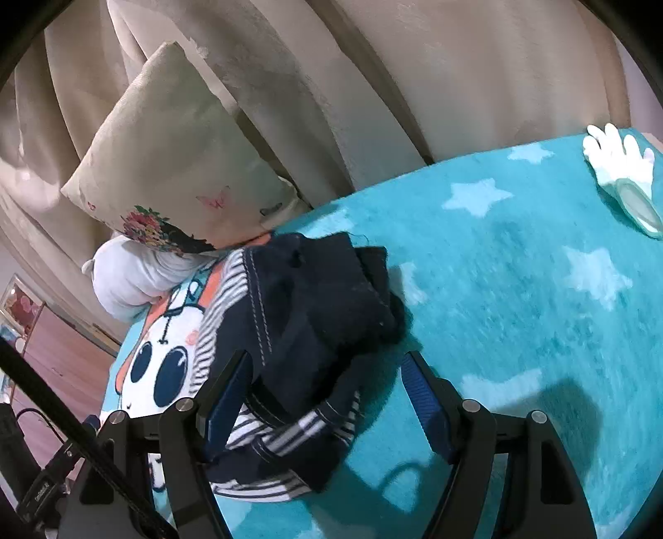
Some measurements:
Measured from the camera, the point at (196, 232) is 11.7 inches away.
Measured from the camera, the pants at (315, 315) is 4.3 inches away.
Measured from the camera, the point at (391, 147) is 9.5 inches away.
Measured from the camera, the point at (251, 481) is 4.2 inches away.
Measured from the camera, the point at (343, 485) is 4.1 inches away.
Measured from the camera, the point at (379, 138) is 9.2 inches away.
